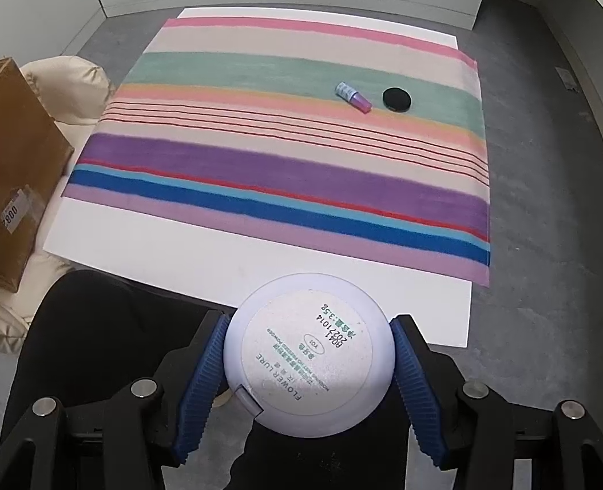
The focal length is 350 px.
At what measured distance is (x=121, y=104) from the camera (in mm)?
502

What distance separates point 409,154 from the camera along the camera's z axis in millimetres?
444

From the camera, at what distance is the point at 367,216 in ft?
1.355

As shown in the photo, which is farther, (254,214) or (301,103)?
(301,103)

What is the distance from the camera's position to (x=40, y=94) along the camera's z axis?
19.38 inches

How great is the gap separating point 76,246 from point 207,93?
302 millimetres

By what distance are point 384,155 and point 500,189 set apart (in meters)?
0.728

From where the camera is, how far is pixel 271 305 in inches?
4.15

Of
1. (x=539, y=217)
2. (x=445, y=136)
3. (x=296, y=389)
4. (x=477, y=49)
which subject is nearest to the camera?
(x=296, y=389)

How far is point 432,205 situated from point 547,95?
4.192ft

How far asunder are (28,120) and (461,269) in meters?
0.643

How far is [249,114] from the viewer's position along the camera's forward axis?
1.567ft

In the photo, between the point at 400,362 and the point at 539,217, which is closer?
the point at 400,362

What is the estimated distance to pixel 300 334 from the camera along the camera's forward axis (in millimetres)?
101

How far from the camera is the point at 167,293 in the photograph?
0.398 metres

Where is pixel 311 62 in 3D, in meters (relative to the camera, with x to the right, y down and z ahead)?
(0.016, -0.295, 0.518)

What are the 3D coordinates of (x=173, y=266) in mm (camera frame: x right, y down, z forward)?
(-151, 26, 398)

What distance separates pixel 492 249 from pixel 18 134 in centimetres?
110.0

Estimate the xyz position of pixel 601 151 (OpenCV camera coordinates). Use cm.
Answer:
(124.0, -37.0, 102.3)

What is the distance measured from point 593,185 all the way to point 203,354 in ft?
4.709

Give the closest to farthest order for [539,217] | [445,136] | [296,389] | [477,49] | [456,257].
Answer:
[296,389] < [456,257] < [445,136] < [539,217] < [477,49]

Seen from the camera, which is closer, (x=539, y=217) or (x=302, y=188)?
(x=302, y=188)

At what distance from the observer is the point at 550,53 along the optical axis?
4.125 ft
